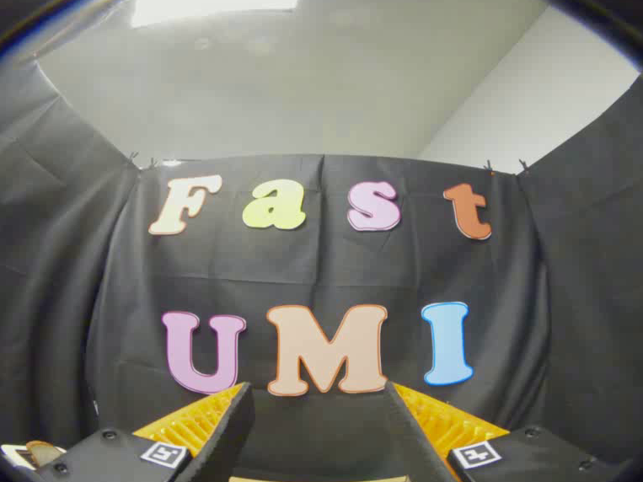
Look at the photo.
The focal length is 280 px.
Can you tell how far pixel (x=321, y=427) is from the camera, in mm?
628 mm
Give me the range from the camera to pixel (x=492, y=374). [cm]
67.3 cm
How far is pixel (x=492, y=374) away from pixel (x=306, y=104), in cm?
268.3 cm
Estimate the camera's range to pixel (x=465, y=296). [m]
0.854 m
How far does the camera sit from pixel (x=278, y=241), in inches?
38.8 in
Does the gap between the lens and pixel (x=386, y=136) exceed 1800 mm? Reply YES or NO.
YES
